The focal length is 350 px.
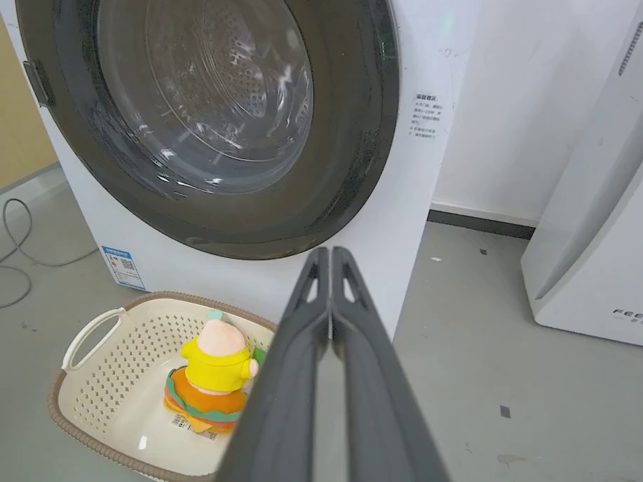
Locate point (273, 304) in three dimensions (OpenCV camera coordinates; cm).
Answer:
(-9.0, 11.8, 64.3)

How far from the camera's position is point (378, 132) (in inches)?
13.80

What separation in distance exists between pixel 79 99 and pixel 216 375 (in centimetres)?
43.5

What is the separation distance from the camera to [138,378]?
1.958 feet

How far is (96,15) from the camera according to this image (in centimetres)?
41.4

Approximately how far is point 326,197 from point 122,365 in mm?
442

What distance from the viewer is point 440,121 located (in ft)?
1.214

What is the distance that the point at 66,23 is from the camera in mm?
410

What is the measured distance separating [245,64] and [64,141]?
34.0cm

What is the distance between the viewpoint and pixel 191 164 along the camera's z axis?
1.748 feet

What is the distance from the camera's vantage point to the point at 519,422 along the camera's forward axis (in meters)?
0.580

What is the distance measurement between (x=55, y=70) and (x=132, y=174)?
0.159 metres

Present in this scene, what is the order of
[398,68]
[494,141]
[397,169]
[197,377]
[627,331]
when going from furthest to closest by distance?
1. [494,141]
2. [627,331]
3. [197,377]
4. [397,169]
5. [398,68]

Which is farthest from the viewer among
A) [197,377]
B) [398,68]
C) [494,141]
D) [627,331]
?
[494,141]

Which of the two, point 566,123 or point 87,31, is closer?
point 87,31

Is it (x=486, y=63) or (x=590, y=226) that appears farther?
(x=486, y=63)

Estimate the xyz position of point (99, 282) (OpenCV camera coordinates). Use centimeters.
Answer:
(-52.2, 9.8, 80.9)

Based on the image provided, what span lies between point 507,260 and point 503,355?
0.316 m

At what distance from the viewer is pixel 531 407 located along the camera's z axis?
0.601 meters

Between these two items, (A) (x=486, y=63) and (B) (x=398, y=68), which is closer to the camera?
(B) (x=398, y=68)

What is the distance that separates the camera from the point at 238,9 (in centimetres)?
38.1

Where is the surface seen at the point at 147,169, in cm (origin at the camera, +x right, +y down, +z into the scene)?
(-25.7, -10.7, 50.8)

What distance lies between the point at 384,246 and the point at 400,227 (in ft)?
0.140
